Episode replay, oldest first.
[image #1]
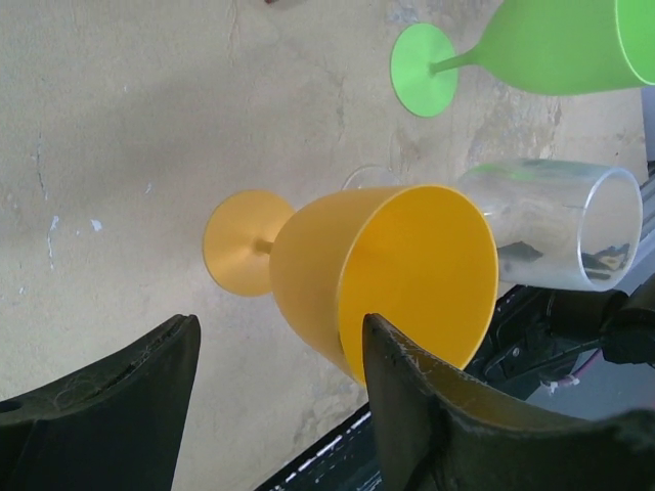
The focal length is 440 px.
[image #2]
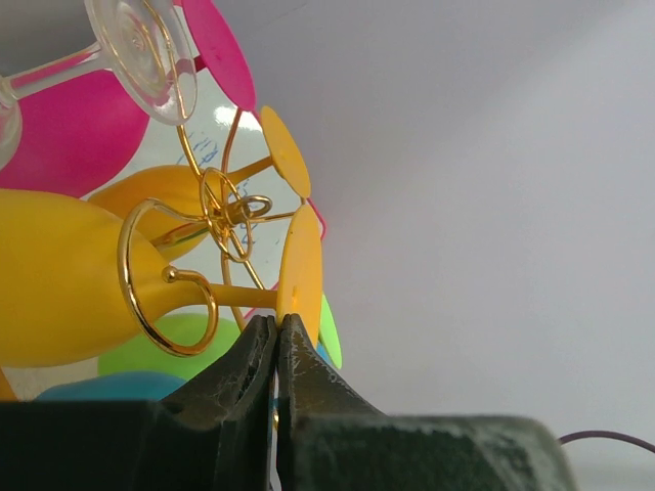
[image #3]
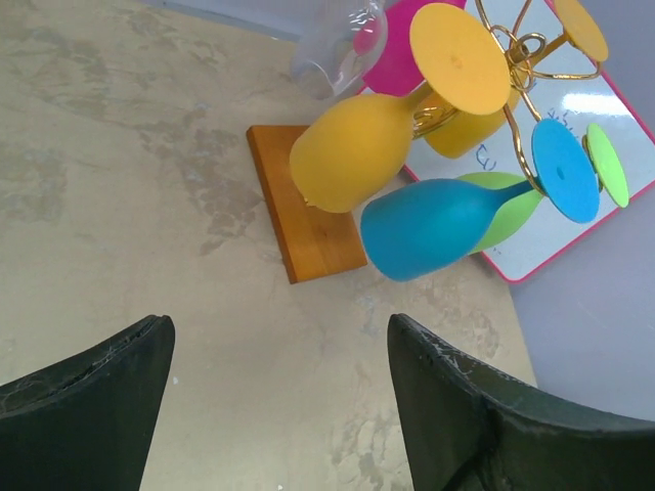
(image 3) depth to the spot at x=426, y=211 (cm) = 35.6
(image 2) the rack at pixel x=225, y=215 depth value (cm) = 24.8
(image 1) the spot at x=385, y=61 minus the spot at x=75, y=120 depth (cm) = 11.1
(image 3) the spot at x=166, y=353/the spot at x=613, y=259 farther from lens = spot at x=613, y=259
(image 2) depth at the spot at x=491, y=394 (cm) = 76.3
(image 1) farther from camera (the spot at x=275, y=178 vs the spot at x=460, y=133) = spot at x=460, y=133
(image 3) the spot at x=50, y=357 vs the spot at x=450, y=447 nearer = spot at x=450, y=447
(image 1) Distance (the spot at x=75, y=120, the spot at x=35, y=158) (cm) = 3.0
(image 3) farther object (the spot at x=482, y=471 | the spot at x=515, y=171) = spot at x=515, y=171
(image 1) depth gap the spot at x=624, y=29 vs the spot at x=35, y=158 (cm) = 3.9
